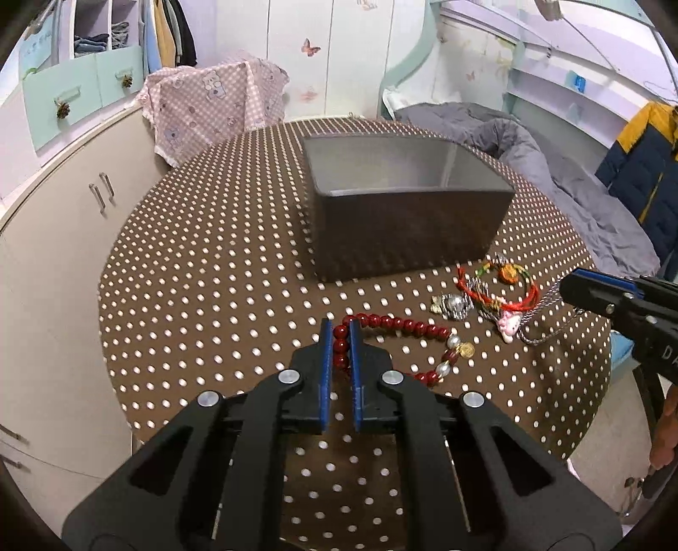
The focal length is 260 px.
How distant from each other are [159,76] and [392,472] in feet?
4.35

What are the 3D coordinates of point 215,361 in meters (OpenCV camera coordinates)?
(-0.070, 0.056, 0.129)

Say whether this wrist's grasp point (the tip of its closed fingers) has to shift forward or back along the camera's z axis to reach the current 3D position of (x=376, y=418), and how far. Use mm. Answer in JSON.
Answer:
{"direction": "back", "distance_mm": 65}

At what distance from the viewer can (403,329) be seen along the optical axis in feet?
0.48

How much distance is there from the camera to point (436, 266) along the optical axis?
18.8 centimetres

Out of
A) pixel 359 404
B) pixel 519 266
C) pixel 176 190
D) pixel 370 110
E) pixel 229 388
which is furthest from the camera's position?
pixel 370 110

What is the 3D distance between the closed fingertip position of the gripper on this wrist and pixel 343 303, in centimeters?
3.3

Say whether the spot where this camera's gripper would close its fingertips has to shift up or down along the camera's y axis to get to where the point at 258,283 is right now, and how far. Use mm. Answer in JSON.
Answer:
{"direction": "up", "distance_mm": 20}

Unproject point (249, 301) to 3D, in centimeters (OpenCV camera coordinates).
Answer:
(-5.8, 2.6, 16.0)

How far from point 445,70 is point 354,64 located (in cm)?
68.5

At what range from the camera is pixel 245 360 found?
0.13m

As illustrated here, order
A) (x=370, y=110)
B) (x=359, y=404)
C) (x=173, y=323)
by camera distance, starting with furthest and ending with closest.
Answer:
(x=370, y=110)
(x=173, y=323)
(x=359, y=404)

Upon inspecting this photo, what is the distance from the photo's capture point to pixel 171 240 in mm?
197

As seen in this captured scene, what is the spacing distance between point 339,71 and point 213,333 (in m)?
1.79

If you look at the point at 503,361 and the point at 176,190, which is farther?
the point at 176,190

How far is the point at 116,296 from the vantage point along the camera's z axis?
149 mm

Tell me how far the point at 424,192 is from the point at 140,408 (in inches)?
8.07

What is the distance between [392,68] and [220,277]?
73.24 inches

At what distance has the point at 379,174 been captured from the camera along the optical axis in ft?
0.74

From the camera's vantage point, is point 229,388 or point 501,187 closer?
point 229,388

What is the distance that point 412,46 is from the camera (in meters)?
1.28

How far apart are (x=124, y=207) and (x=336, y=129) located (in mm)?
775

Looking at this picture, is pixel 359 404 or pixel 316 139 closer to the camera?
pixel 359 404

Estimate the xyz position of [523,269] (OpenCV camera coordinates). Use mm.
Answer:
(158, 7, 187)

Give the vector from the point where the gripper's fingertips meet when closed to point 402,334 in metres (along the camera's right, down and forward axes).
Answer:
(0.037, 0.008, 0.018)

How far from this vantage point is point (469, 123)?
115.0 centimetres

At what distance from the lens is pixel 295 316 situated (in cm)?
15.4
